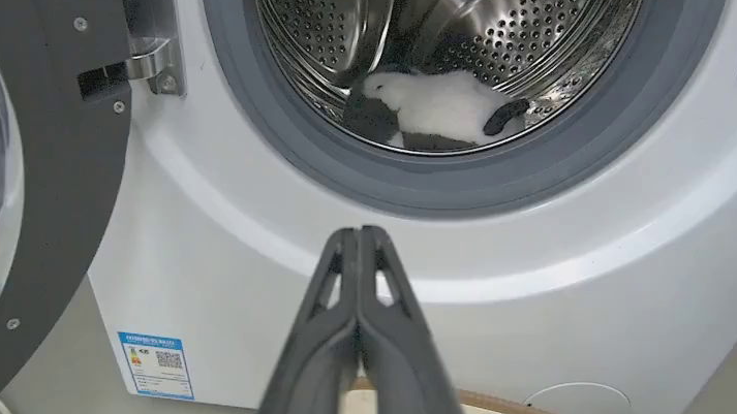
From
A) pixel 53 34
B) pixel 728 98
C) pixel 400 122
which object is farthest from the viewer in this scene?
pixel 400 122

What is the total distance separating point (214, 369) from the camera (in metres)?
0.536

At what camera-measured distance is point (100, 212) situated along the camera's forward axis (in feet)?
1.122

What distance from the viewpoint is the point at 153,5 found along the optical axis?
1.102ft

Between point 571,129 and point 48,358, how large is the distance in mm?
672

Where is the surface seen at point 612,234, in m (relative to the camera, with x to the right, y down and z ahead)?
(0.199, 0.023, 0.418)

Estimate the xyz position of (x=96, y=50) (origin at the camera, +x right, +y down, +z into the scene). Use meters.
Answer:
(-0.162, -0.094, 0.293)

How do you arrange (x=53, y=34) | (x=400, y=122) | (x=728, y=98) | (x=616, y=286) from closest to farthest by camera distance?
(x=53, y=34) → (x=728, y=98) → (x=616, y=286) → (x=400, y=122)

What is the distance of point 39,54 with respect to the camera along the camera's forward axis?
0.266 metres

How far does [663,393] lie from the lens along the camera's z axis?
505 mm

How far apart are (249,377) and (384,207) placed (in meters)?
0.258

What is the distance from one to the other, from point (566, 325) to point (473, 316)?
3.30 inches

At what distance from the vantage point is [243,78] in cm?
36.6

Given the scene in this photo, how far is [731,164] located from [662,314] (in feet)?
0.473

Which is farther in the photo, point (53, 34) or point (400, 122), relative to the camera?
point (400, 122)

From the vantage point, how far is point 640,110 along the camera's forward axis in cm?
36.1

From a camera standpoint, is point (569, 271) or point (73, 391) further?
point (73, 391)

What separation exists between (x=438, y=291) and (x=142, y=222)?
0.870ft

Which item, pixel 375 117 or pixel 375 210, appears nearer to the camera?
pixel 375 210

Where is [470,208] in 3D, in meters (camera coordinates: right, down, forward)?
(0.083, 0.001, 0.421)

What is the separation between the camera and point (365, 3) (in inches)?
27.24

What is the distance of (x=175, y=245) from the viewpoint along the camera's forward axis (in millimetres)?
438

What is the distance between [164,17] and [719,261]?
0.460 m
